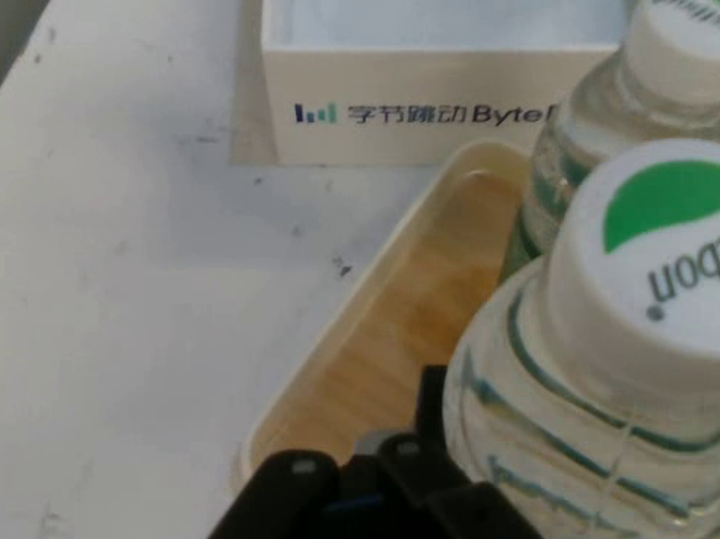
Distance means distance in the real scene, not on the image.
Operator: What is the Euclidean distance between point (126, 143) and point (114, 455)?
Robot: 14.8 cm
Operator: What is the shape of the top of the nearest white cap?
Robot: The top of the cap is round.
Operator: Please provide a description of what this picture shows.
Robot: The picture shows two clear bottles with white and green caps beside a shallow wood-patterned tray and a white box bearing printed text, all on a scuffed white surface, with a black gripper at the bottom edge.
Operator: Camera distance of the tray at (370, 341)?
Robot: 36.7 cm
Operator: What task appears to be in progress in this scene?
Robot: A black gripper appears to be handling or reaching for items around the tray, possibly one of the bottles.
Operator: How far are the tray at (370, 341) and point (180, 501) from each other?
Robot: 9.6 cm
